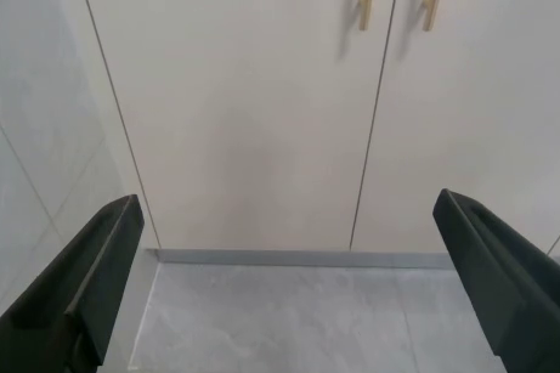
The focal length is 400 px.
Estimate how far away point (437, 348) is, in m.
0.73
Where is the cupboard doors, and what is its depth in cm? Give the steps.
Location: (361, 109)
Endpoints: (124, 125), (371, 125)
Size in the image = 371 - 124 = 247 px
True size: about 36.7 cm
Distance = focal length * true size / size in the image = 400 * 36.7 / 247 = 59.4 cm
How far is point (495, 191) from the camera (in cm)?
65.9
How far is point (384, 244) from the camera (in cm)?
75.8
